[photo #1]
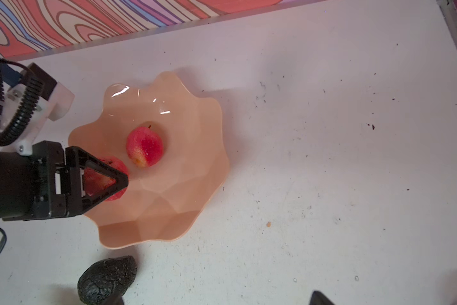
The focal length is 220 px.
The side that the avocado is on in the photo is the left.
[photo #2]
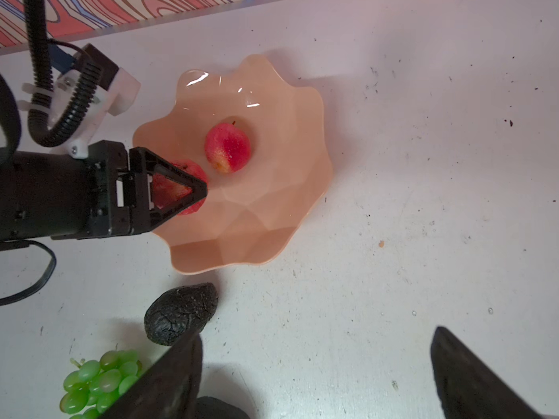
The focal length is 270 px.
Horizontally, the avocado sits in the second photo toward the left.
